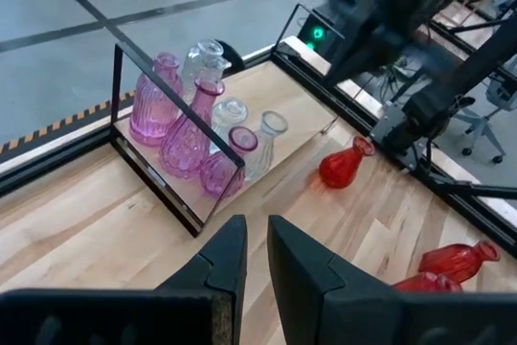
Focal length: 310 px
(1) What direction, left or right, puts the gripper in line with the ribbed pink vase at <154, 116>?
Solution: Left
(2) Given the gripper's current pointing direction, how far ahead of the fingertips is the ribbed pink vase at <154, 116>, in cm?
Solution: Approx. 31.4 cm
